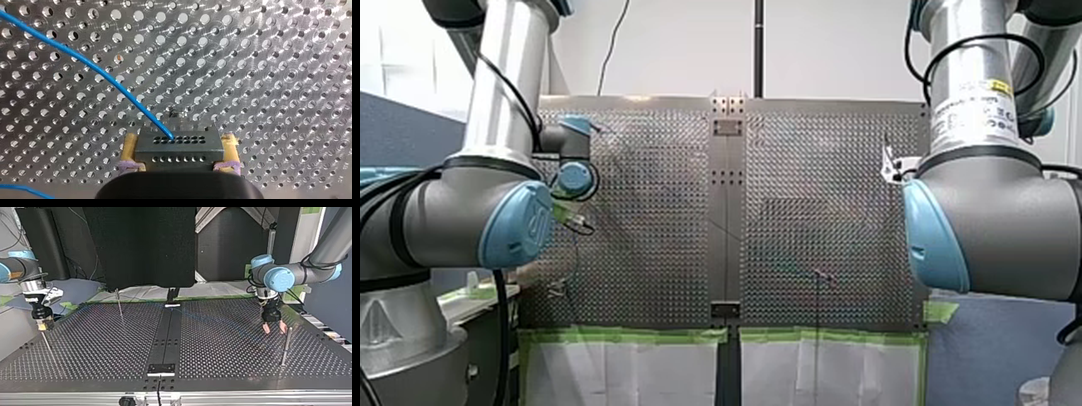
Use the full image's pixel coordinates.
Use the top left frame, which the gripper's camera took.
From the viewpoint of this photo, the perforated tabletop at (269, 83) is 30.2 centimetres away.
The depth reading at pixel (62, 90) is 29.3 centimetres.
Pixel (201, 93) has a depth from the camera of 30.3 centimetres.
